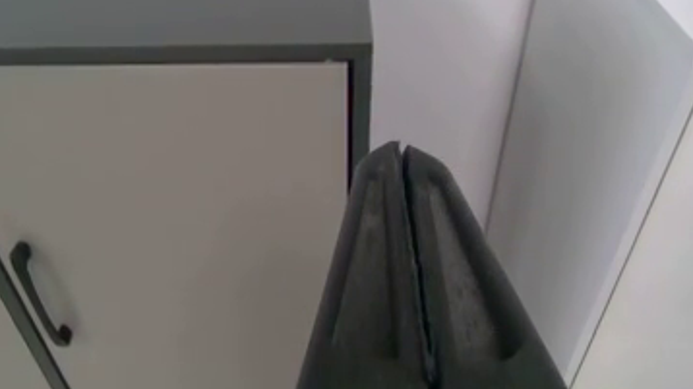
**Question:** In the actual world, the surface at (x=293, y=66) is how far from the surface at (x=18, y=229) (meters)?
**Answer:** About 0.221 m, straight-line.

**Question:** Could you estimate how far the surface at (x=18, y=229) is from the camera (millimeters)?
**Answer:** The surface at (x=18, y=229) sits about 413 mm away.

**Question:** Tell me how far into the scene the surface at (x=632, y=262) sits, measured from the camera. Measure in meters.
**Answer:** That's 0.436 m.

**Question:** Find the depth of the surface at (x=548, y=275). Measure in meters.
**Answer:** 0.567 m from the camera.

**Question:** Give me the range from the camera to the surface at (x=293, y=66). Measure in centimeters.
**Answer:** I'd estimate 33.8 cm.

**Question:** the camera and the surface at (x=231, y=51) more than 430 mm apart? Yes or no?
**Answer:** no

